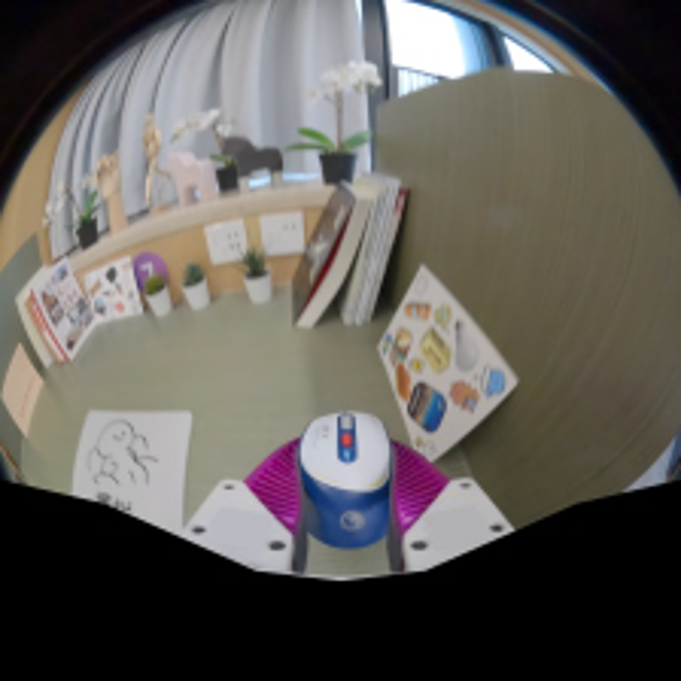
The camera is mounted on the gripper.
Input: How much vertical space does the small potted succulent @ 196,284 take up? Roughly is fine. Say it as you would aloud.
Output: nine centimetres
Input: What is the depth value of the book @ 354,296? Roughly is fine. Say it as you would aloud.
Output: forty-three centimetres
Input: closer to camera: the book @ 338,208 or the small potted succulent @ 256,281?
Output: the book
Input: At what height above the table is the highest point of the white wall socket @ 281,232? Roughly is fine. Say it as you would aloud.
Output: sixteen centimetres
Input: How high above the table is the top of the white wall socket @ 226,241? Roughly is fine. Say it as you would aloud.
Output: sixteen centimetres
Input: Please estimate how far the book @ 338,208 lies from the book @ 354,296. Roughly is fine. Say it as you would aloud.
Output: fifteen centimetres
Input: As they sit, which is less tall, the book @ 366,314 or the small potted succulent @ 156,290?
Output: the small potted succulent
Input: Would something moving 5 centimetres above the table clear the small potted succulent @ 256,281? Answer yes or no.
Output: no
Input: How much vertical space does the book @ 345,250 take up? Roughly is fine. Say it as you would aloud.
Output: twenty-two centimetres
